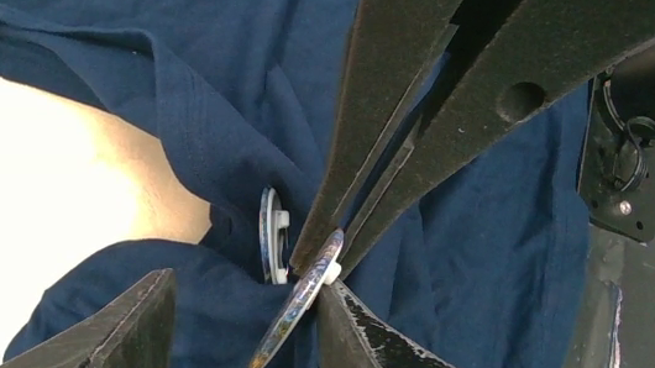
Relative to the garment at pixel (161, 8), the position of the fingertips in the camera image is lower.
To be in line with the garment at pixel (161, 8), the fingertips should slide 5.6 cm left.
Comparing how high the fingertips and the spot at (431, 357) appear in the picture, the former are higher.
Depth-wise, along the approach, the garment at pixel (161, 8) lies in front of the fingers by 20.2 cm.
